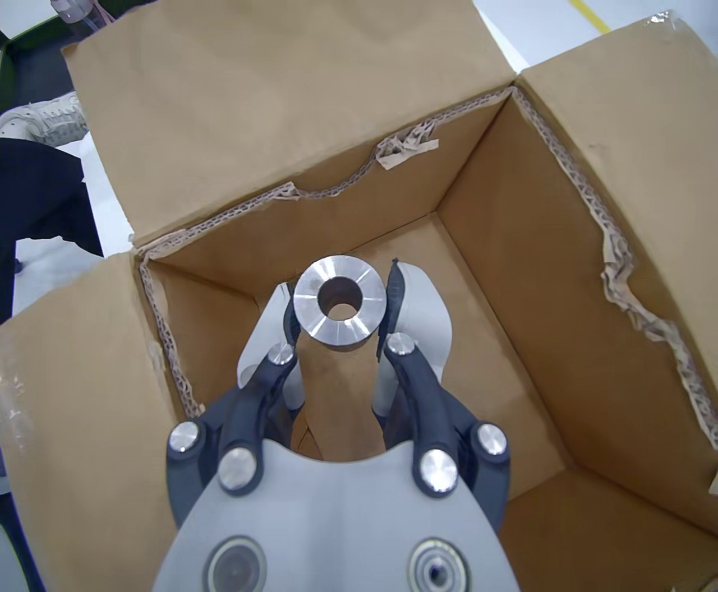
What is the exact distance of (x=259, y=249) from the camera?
0.604ft

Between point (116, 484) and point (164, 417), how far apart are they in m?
0.039

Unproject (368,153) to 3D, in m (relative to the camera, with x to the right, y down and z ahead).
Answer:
(0.011, -0.072, 0.148)

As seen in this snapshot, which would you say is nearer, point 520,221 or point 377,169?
point 377,169

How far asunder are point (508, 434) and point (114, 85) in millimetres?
389

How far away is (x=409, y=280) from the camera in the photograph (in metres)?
0.110

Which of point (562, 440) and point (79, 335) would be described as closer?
point (79, 335)

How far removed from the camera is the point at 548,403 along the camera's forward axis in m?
0.244

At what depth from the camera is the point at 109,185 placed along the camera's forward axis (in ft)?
1.049

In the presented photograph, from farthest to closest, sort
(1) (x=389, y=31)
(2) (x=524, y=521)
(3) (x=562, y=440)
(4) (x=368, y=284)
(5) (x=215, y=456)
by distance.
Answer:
1. (3) (x=562, y=440)
2. (2) (x=524, y=521)
3. (1) (x=389, y=31)
4. (4) (x=368, y=284)
5. (5) (x=215, y=456)

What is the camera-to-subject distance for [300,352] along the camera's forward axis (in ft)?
0.876

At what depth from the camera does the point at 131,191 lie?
132 millimetres

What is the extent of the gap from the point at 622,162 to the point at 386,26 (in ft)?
0.467

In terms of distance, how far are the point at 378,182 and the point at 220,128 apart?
3.71 inches

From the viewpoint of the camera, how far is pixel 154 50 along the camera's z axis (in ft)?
0.422

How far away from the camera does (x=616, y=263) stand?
0.129 meters

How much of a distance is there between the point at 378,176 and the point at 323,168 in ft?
0.131

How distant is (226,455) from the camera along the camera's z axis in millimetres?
58

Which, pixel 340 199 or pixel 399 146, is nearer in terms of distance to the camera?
pixel 399 146

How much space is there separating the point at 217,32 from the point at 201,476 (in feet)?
0.633

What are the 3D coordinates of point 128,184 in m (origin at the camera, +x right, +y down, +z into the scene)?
(-0.111, -0.051, 0.131)

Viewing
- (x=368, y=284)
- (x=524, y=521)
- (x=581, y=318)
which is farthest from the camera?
(x=524, y=521)

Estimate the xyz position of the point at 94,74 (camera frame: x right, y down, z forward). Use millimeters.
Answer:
(-132, -110, 127)
